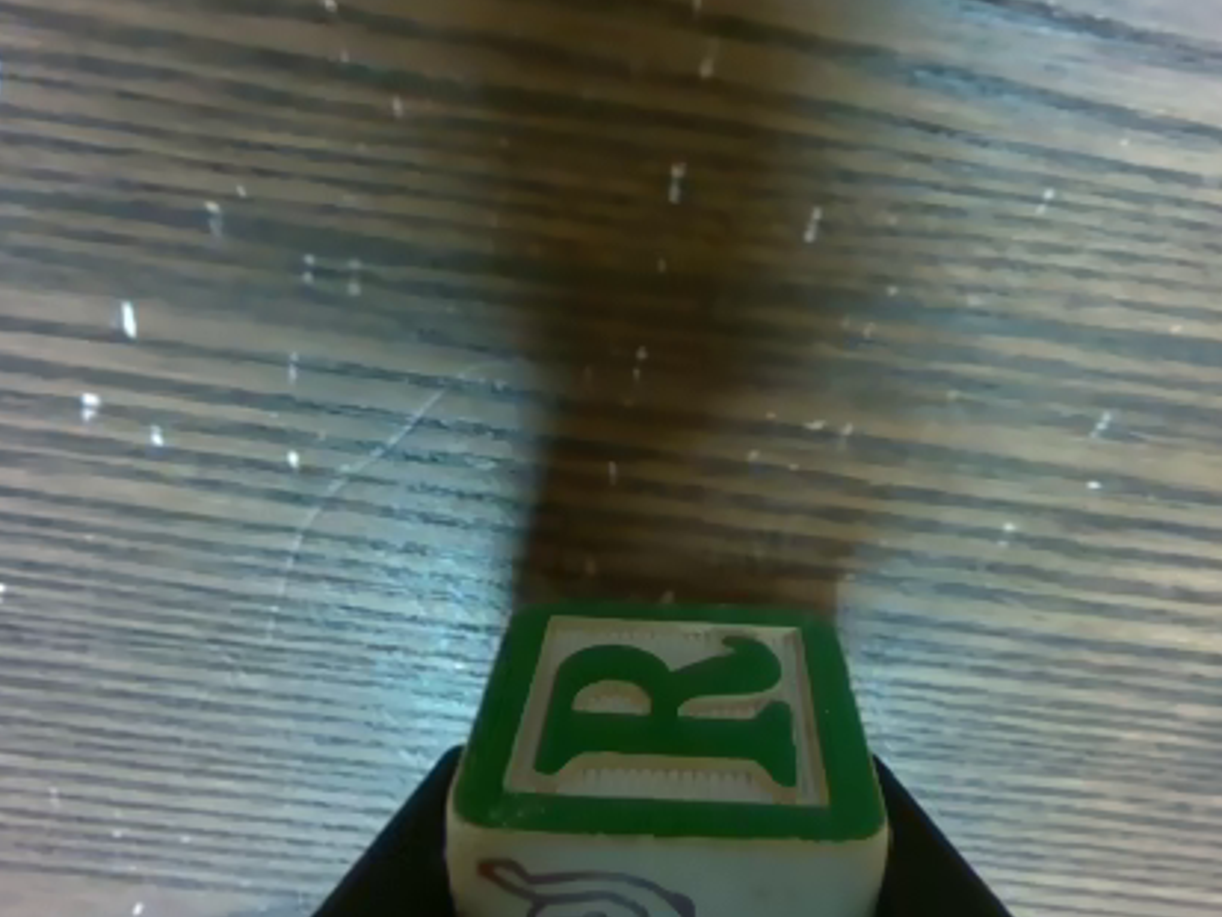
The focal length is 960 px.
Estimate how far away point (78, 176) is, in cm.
8.6
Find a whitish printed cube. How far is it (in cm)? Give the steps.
Pixel: (664, 823)
Opposite edges: (454, 794), (880, 794)
Size in the image = 880 − 454 = 426 px
True size ≈ 3.2 cm
Distance from the camera = focal length × true size ÷ size in the image = 960 × 3.2 ÷ 426 = 7.2 cm
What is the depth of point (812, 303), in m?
0.090
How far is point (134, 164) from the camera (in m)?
0.085
